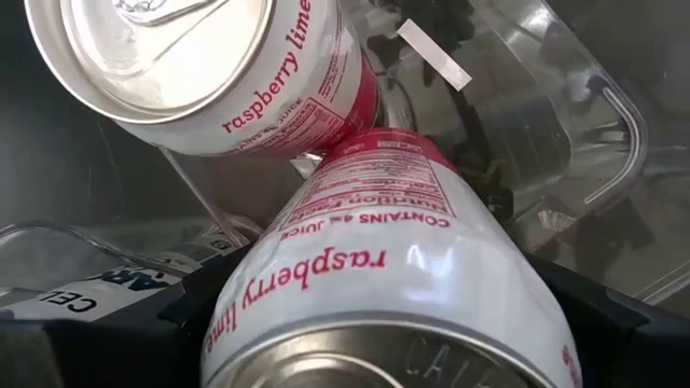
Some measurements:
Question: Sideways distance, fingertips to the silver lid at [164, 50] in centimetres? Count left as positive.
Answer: +5.0

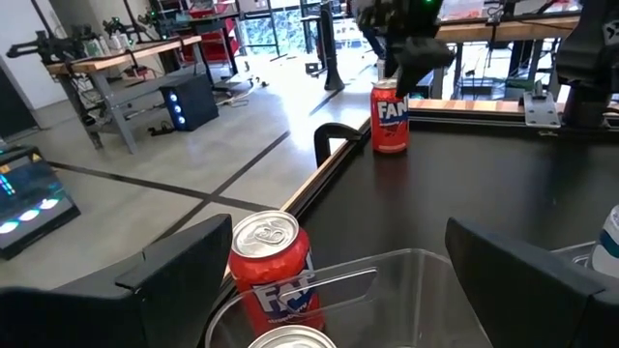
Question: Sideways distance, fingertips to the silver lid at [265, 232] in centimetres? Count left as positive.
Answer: +4.7

